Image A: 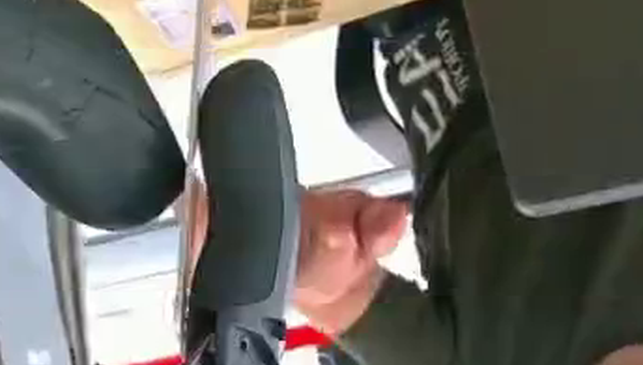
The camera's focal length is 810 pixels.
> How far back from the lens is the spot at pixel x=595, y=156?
21.0 centimeters.
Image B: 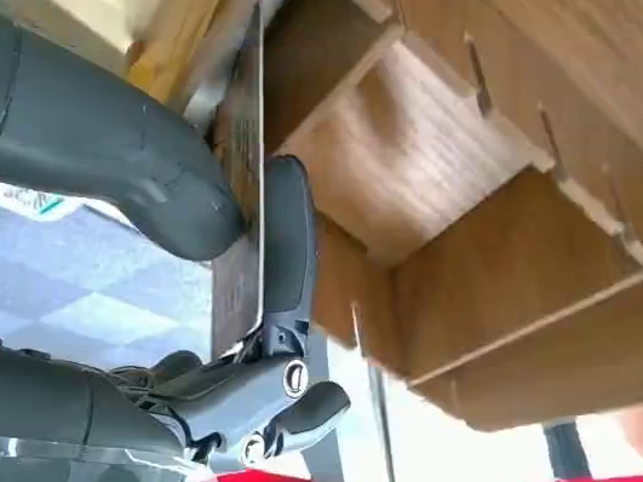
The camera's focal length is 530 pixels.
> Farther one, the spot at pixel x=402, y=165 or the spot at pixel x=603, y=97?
The spot at pixel x=402, y=165.
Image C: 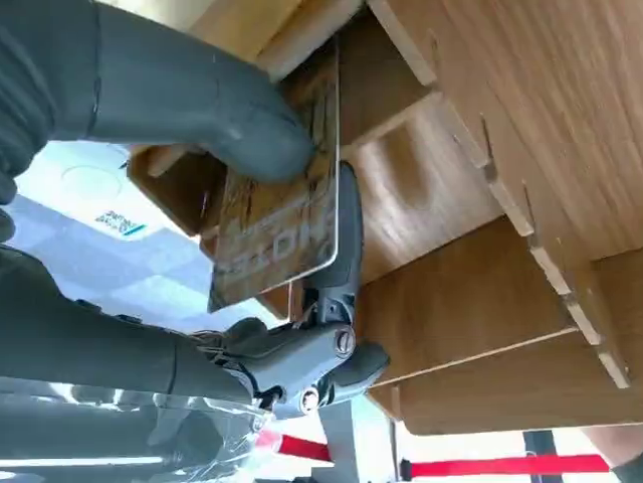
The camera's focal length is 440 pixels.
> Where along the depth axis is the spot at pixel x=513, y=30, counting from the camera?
13.1 centimeters.
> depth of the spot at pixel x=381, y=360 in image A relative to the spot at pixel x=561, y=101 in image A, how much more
54.4 centimeters.
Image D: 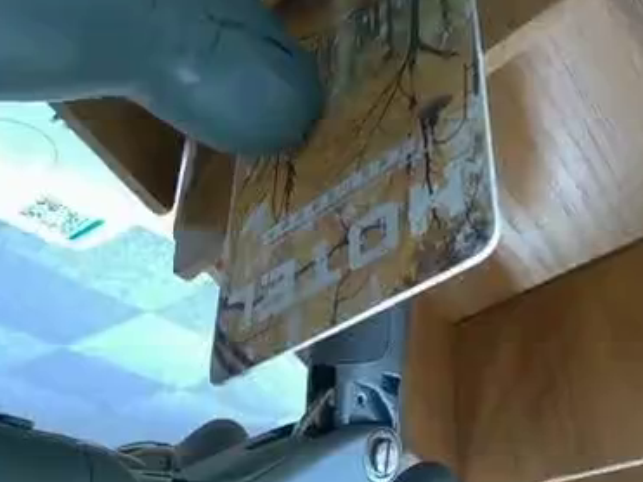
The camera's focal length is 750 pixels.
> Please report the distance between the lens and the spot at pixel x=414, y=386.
19.7 centimeters.
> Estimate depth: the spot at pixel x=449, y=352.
21.2 centimeters.
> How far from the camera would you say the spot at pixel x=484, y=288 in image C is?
18.3 centimeters.
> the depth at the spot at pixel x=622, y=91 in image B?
16.2 centimeters.
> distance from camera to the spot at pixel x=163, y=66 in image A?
65.0 centimeters.
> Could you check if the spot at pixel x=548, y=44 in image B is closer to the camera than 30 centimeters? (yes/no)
Yes.
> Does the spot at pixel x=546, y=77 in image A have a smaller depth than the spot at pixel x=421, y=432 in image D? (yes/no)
No.
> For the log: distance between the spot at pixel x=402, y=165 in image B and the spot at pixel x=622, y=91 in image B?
6.6 centimeters.
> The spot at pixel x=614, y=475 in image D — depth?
19.5 centimeters.
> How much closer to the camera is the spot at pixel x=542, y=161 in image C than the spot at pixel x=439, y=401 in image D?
4.1 centimeters.
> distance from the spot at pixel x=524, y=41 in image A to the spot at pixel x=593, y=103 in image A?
2.6 centimeters.
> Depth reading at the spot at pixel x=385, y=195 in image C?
18.6 centimeters.
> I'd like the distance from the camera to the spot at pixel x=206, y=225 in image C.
15.7 centimeters.
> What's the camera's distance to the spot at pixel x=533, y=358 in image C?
19.1 centimeters.
